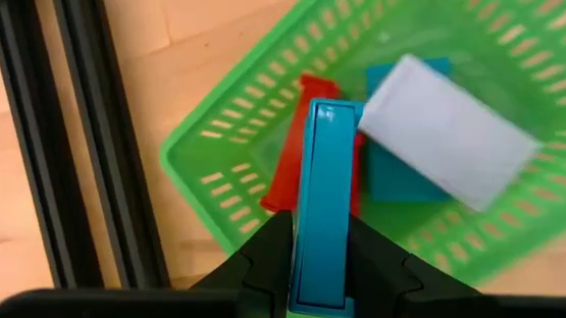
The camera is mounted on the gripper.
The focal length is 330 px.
Q: the depth at the green basket seen at column 258, row 134 (metres)?
A: Approx. 0.178 m
Q: is the surface at column 9, row 287 more distant from the lens than the white block seen at column 451, row 134
Reply YES or NO.
A: YES
Q: At what distance from the camera does the surface at column 202, row 73 appear (metres)?
A: Approx. 0.196 m
Q: what is distance of the surface at column 183, row 109 to the camera
I need it in metres.
A: Approx. 0.201 m
